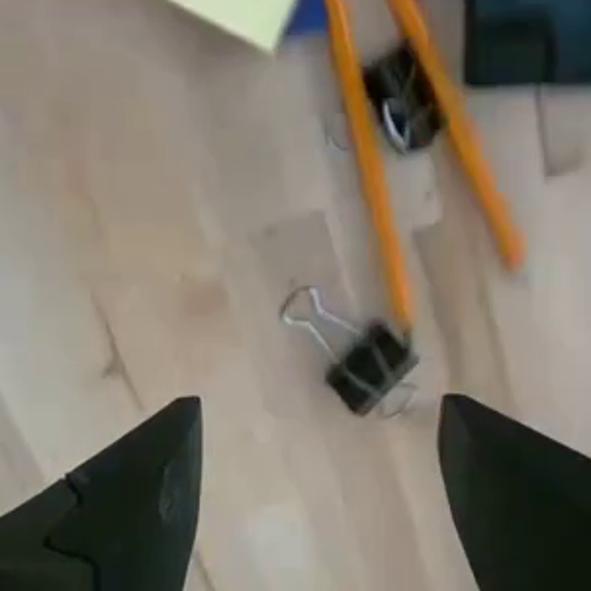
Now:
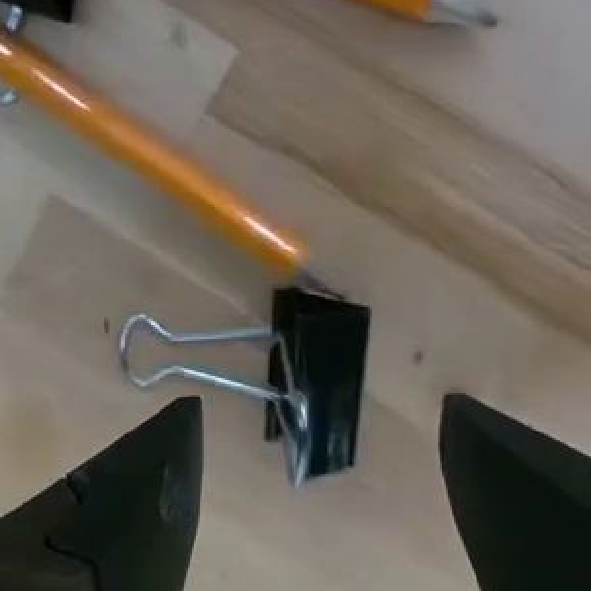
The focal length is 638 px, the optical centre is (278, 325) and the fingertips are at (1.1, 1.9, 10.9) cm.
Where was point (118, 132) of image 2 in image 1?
[384, 210]
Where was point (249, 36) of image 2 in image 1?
[449, 219]
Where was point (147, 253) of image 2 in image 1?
[339, 266]
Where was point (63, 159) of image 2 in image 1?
[342, 200]
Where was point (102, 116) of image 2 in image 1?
[382, 198]
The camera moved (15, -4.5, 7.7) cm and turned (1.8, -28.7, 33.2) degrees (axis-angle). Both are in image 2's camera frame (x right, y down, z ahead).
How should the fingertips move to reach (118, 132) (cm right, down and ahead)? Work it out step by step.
In image 1: (384, 210)
Lens distortion: small
Without the rotation = (384, 210) rotated by (-1.8, 28.7, -33.2) degrees = (651, 58)
Parallax in x = 651 - 118 = 533 px
Pixels from centre = 651 - 278 = 373 px
Depth = (focal length * move right - pixels from centre * move ahead) / parallax = (638 * 15 - 373 * 7.7) / 533 = (9570 - 2872.1) / 533 = 6697.9 / 533 = 12.6 cm
Right of the camera = (x - centre x) * depth / focal length = (118 - 278) * 12.6 / 638 = -3.2 cm
Down from the camera = (y - centre y) * depth / focal length = (132 - 325) * 12.6 / 638 = -3.8 cm
Offset = (right, down, depth) - fingertips = (-3.2, -3.8, 12.6) - (1.1, 1.9, 10.9) = (-4.3, -5.7, 1.7) cm
Between the fingers? no
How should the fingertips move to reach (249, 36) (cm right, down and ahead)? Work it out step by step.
In image 1: (449, 219)
Lens distortion: small
Without the rotation = (449, 219) rotated by (-1.8, 28.7, -33.2) degrees = (739, 8)
Parallax in x = 739 - 249 = 490 px
Pixels from centre = 739 - 278 = 461 px
Depth = (focal length * move right - pixels from centre * move ahead) / parallax = (638 * 15 - 461 * 7.7) / 490 = (9570 - 3549.7) / 490 = 6020.3 / 490 = 12.3 cm
Right of the camera = (x - centre x) * depth / focal length = (249 - 278) * 12.3 / 638 = -0.6 cm
Down from the camera = (y - centre y) * depth / focal length = (36 - 325) * 12.3 / 638 = -5.6 cm
Offset = (right, down, depth) - fingertips = (-0.6, -5.6, 12.3) - (1.1, 1.9, 10.9) = (-1.7, -7.5, 1.4) cm
Between the fingers? no
